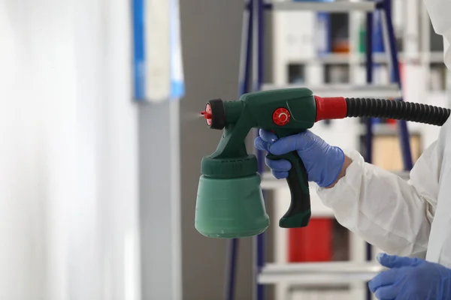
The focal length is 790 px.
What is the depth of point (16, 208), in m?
1.379
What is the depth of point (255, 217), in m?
1.323
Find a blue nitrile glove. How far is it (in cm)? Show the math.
Position in the image: (307, 151)
Edge pixels: (255, 141), (340, 167)
Apparent size = sqrt((340 - 255)^2 + (167 - 141)^2) = 89 px
True size: about 16.8 cm
Distance = focal length * true size / apparent size = 790 * 16.8 / 89 = 149.1 cm
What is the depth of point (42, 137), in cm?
148.9
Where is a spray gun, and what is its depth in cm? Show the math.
Position in the image: (285, 119)
Edge pixels: (197, 200), (443, 108)
Apparent size = sqrt((443 - 197)^2 + (200 - 108)^2) = 263 px
True size: about 44.3 cm
Distance = focal length * true size / apparent size = 790 * 44.3 / 263 = 133.1 cm
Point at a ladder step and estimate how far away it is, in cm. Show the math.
Position in the image: (347, 90)
Edge pixels: (261, 87), (401, 94)
Apparent size = sqrt((401 - 261)^2 + (94 - 87)^2) = 140 px
True size: about 34.7 cm
Distance = focal length * true size / apparent size = 790 * 34.7 / 140 = 195.8 cm
